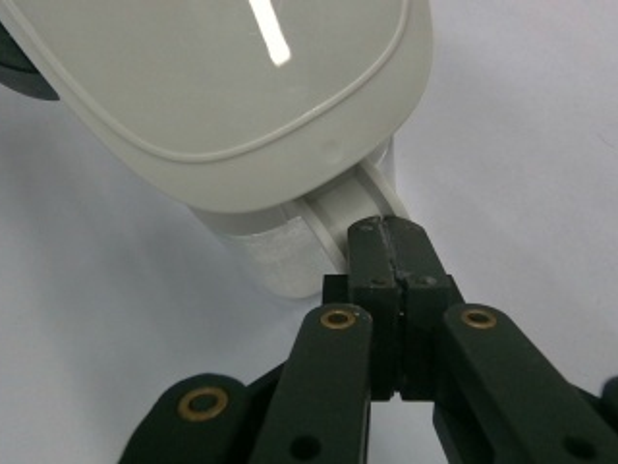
Question: Give the depth of pixel column 72, row 115 relative to the camera.
1. 7.8 cm
2. 14.9 cm
3. 28.2 cm
4. 53.5 cm
Answer: 3

Question: Estimate the distance between the camera and pixel column 192, row 70.
1. 56.8 cm
2. 10.0 cm
3. 31.8 cm
4. 17.8 cm
Answer: 2

Question: Work out how far pixel column 78, row 196 is from the camera's viewpoint.
1. 17.5 cm
2. 24.9 cm
3. 8.6 cm
4. 12.2 cm
Answer: 2

Question: What depth does the camera see pixel column 400, row 308 at?
1. 7.8 cm
2. 12.0 cm
3. 18.5 cm
Answer: 1

Question: Who's farther from the camera here, pixel column 348, row 362 or pixel column 72, row 341?
1. pixel column 72, row 341
2. pixel column 348, row 362
Answer: 1

